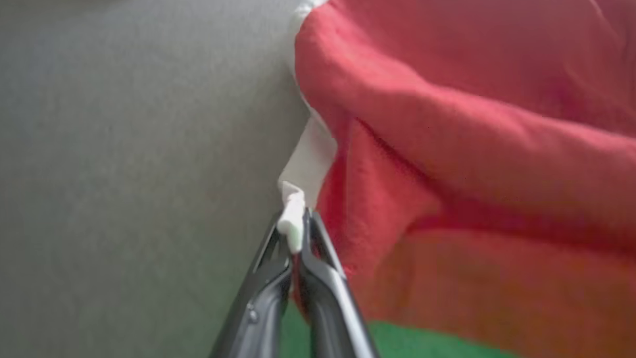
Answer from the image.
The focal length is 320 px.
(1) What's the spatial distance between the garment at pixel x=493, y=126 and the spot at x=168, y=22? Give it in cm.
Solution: Roughly 21.2 centimeters in a straight line.
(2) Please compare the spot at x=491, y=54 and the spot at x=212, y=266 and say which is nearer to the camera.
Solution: The spot at x=212, y=266 is nearer the lens.
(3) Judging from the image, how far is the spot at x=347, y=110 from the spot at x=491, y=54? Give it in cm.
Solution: I'd say 9.3 centimeters.
